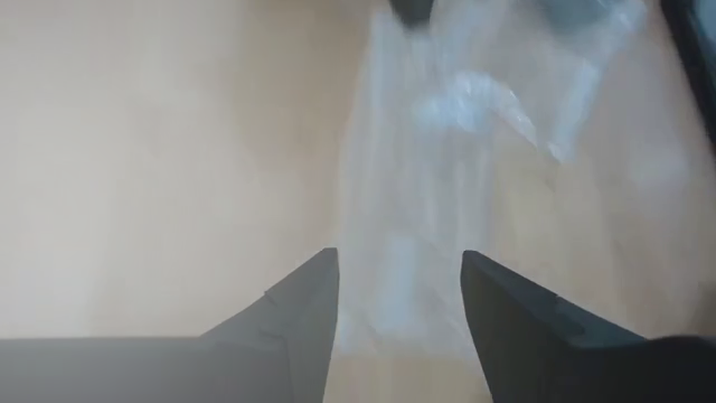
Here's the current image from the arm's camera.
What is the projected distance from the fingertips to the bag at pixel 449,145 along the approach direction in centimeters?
13.4

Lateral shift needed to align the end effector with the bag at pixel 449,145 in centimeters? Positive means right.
+4.5

